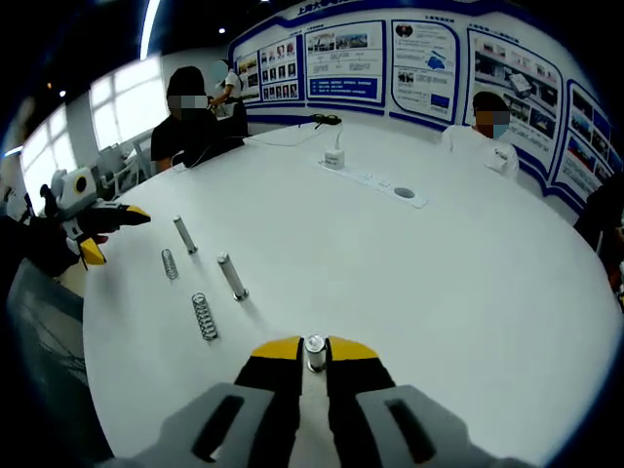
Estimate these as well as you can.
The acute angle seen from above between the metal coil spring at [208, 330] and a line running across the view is 56°.
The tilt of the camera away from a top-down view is 50°.
